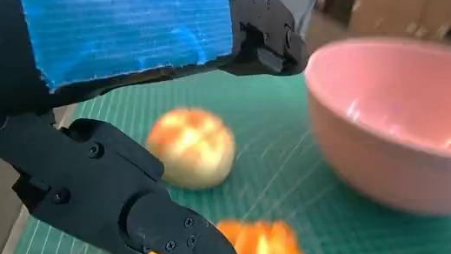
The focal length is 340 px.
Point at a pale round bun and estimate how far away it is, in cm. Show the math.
Pixel: (192, 141)
Edges: (190, 109), (190, 189)
Size in pixels = 189 − 109 = 80 px
Actual size ≈ 7.0 cm
Depth = focal length × actual size / size in pixels = 340 × 7.0 / 80 = 29.8 cm
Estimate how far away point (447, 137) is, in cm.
33.8
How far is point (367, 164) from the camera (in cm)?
23.7
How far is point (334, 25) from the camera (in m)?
2.765
